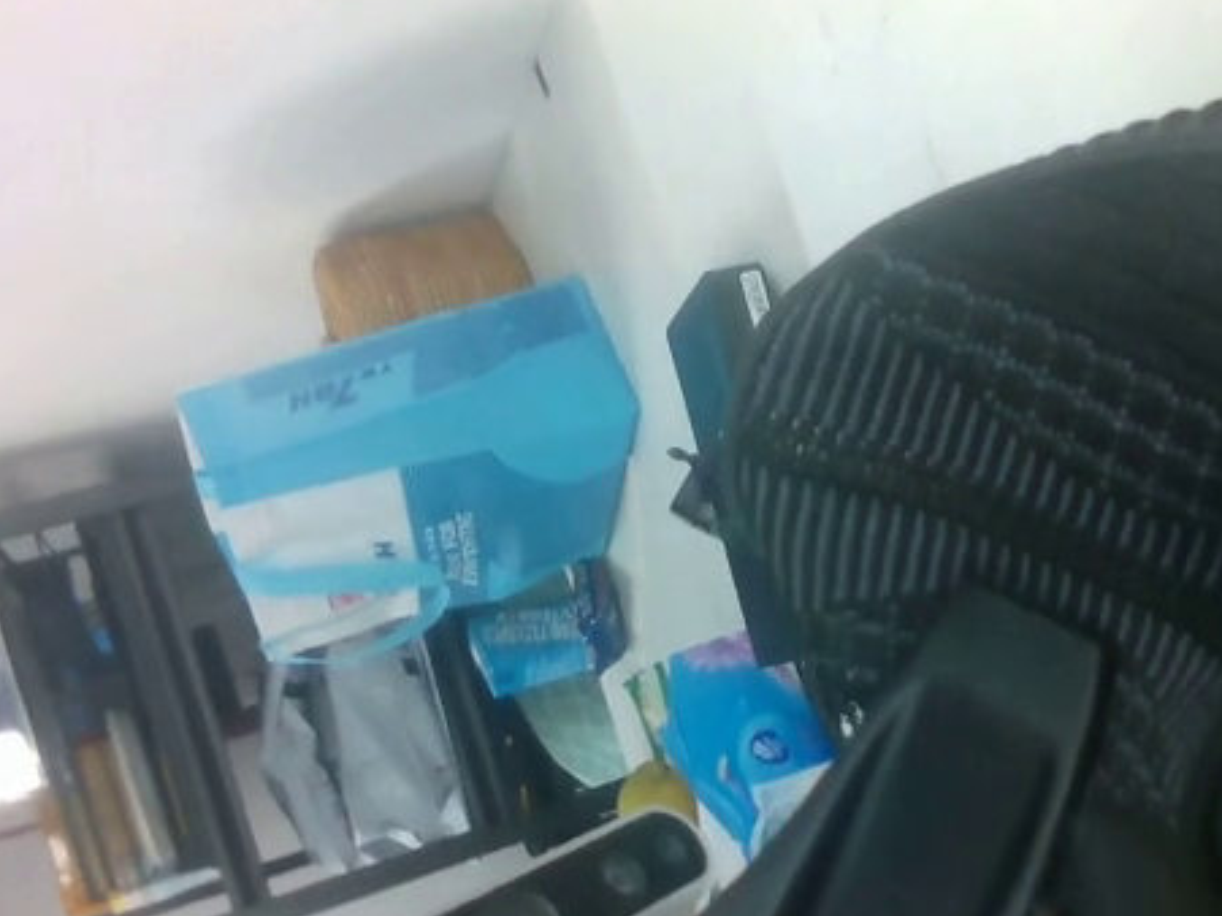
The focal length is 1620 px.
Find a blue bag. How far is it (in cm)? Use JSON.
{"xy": [396, 475], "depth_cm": 115.0}
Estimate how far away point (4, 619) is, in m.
1.946
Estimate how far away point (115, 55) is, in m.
1.002
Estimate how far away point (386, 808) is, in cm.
188.9
